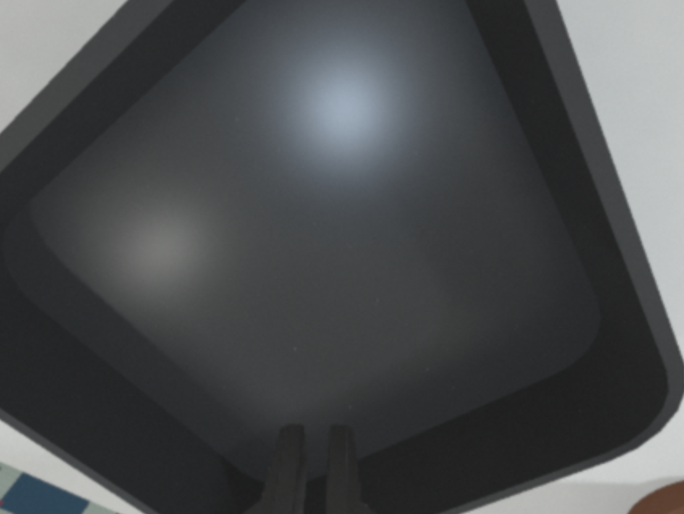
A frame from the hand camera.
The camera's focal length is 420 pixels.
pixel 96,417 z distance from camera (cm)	22.1
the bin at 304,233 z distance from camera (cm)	20.9
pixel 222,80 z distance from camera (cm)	18.1
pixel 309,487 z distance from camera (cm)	28.3
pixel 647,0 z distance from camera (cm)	16.8
